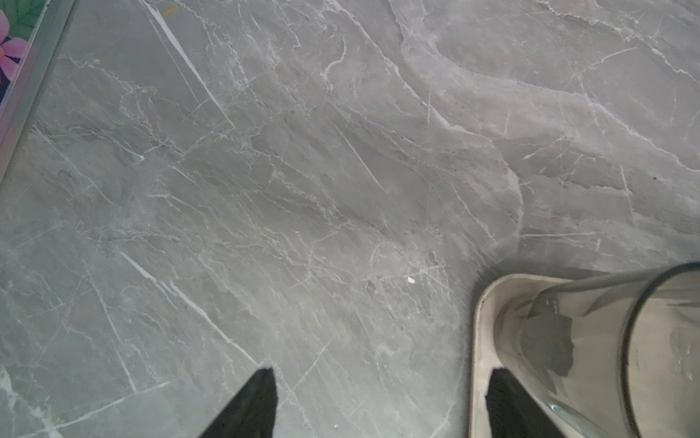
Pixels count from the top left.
[INFO] the surface at (x=562, y=58) depth from viewpoint (cm): 28.9
[INFO] the surface at (x=397, y=380) depth from viewpoint (cm): 24.8
[INFO] the surface at (x=351, y=232) depth from viewpoint (cm): 26.6
